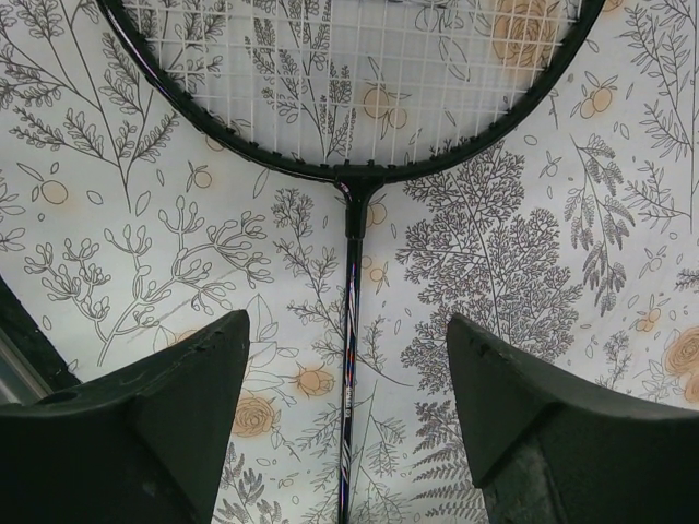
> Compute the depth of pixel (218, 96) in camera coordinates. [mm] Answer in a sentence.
I'd estimate 158 millimeters.
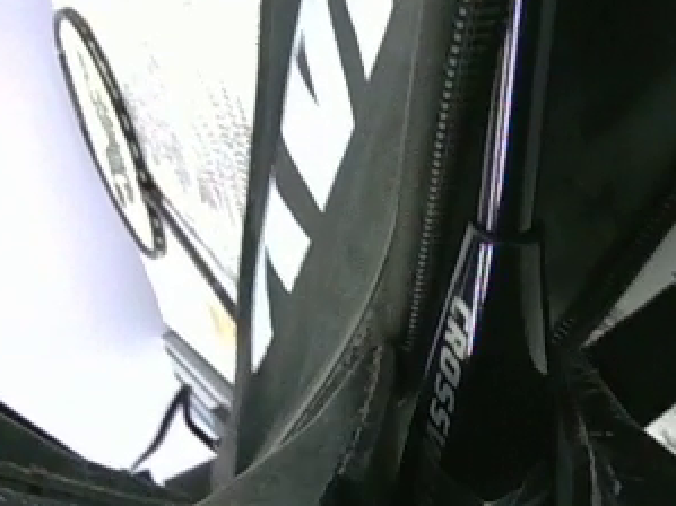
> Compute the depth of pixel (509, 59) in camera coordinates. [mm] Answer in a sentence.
I'd estimate 100 millimeters.
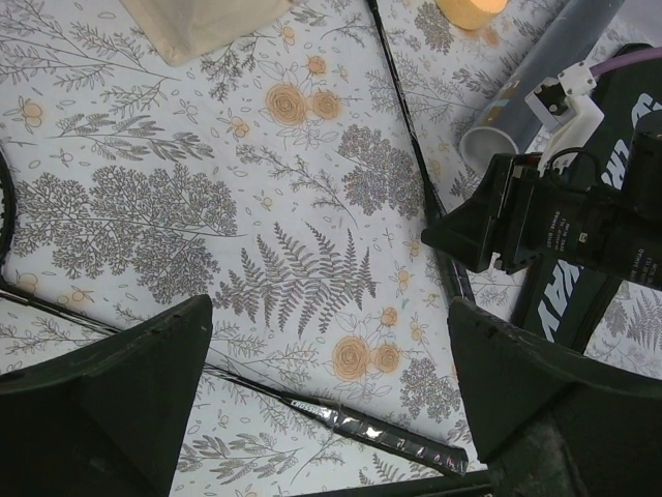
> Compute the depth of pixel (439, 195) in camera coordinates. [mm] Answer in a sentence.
I'd estimate 442 millimeters.
